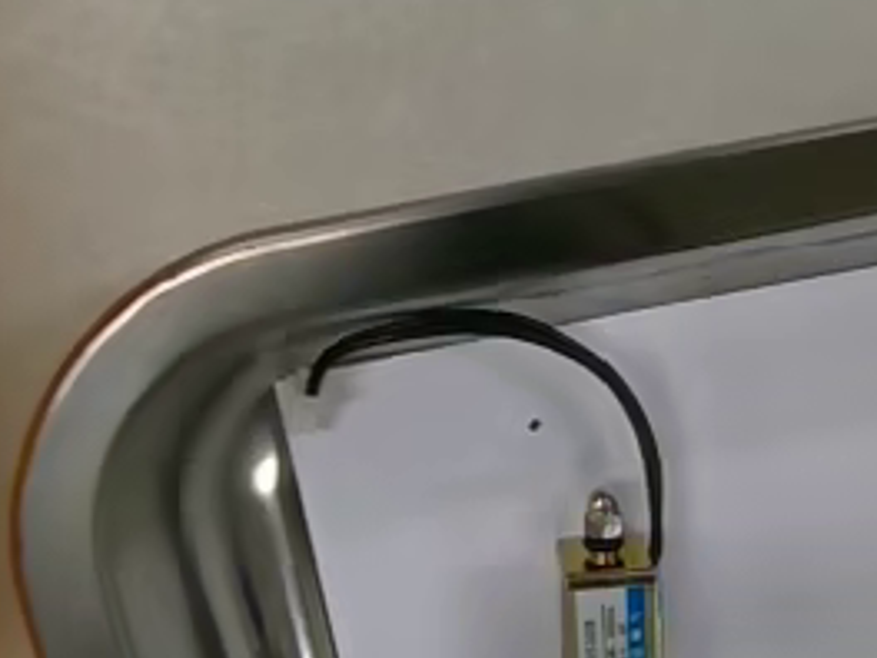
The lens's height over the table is 18.8 centimeters.
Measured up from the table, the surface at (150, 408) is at 2.5 centimeters.
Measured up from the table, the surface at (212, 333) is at 2.9 centimeters.
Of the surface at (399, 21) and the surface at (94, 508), the surface at (94, 508) is higher.
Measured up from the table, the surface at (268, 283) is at 3.0 centimeters.
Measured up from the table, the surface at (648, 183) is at 3.1 centimeters.
